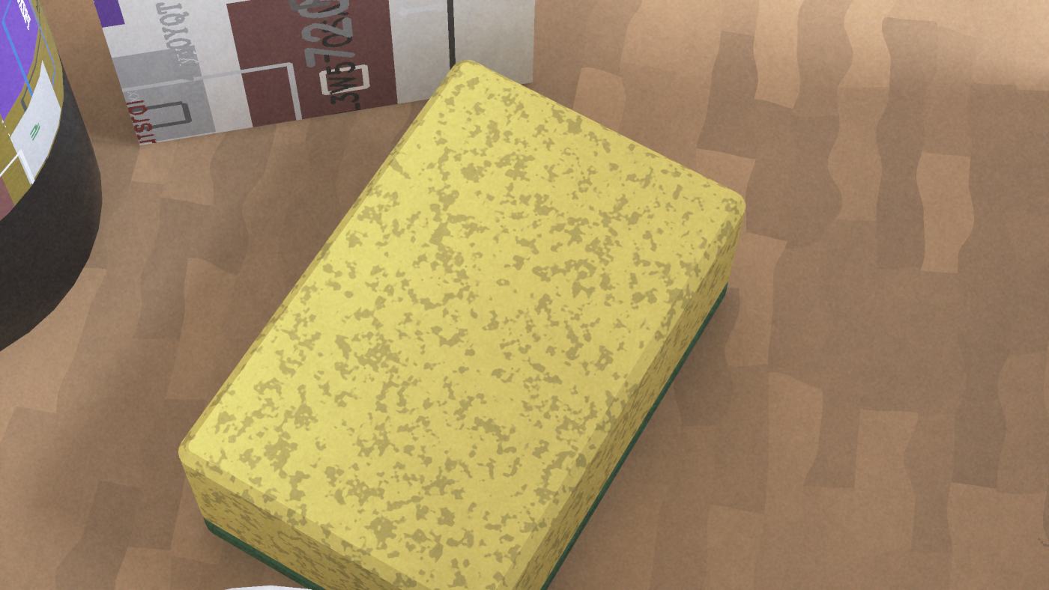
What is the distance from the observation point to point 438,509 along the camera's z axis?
32.8 centimetres

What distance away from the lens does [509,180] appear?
0.357m

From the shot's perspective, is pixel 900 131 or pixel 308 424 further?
pixel 900 131

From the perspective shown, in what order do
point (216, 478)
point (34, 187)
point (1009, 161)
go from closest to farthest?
1. point (216, 478)
2. point (34, 187)
3. point (1009, 161)

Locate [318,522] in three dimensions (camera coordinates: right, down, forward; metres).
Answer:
(-0.035, 0.039, 0.327)

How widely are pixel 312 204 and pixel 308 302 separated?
2.22 inches

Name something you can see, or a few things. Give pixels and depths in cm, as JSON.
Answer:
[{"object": "sponge", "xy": [466, 351], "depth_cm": 34.2}]

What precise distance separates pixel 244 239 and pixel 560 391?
3.52 inches

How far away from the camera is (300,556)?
1.125ft

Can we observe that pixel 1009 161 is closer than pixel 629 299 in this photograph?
No

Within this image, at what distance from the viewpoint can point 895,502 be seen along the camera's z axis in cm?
37.0

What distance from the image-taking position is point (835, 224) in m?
0.397

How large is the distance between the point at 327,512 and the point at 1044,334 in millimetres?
153

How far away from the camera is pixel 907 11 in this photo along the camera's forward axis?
0.422 metres

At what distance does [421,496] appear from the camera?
0.329 meters

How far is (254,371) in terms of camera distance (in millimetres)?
339

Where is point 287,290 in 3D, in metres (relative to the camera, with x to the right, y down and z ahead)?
(-0.048, -0.001, 0.389)

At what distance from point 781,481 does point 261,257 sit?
0.114 m
